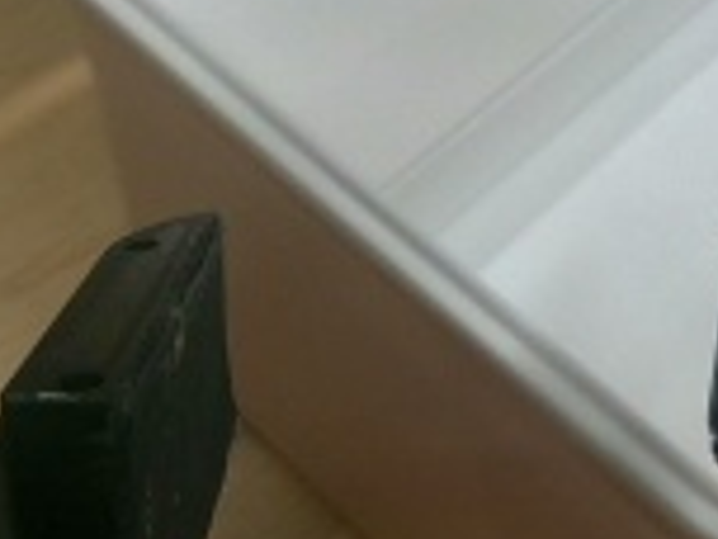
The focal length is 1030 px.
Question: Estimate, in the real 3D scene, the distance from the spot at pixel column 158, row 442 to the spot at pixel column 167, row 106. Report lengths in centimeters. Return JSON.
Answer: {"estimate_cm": 8.0}

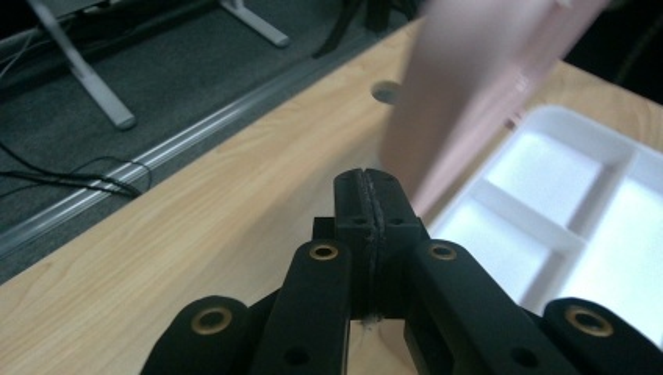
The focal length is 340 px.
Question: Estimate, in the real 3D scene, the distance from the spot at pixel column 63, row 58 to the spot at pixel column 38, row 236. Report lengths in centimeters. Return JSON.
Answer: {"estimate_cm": 91.5}

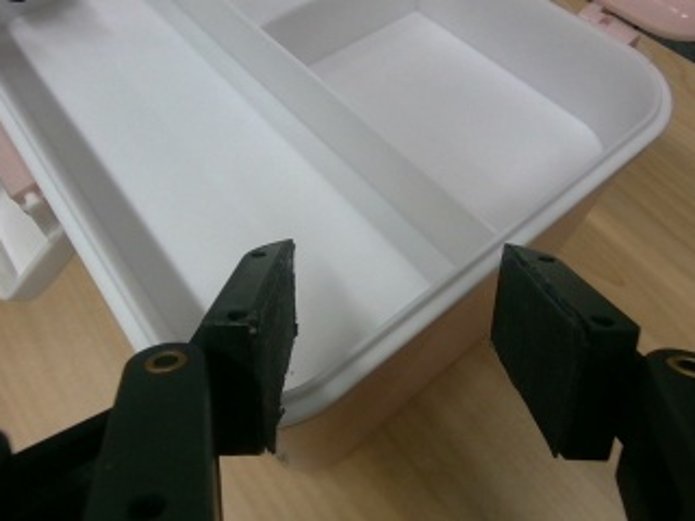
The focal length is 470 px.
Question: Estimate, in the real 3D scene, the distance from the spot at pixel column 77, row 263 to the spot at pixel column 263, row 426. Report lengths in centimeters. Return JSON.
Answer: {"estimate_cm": 22.7}

